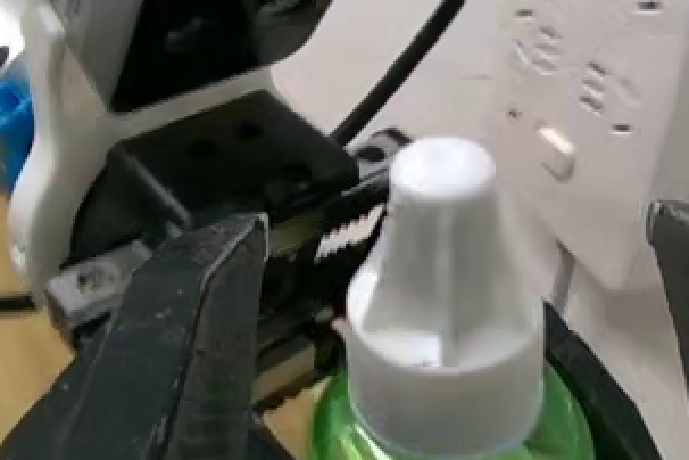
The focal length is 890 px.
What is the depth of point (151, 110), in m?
0.168
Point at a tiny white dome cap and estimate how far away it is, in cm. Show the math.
Position in the image: (444, 317)
Edges: (349, 306), (535, 297)
Size in pixels = √((535 − 349)² + (306 − 297)²) = 186 px
Physical size ≈ 2.6 cm
Distance = focal length × physical size ÷ size in pixels = 890 × 2.6 ÷ 186 = 12.4 cm
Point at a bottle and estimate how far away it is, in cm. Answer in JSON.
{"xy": [449, 438], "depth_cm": 12.1}
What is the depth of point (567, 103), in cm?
30.0
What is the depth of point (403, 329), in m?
0.120
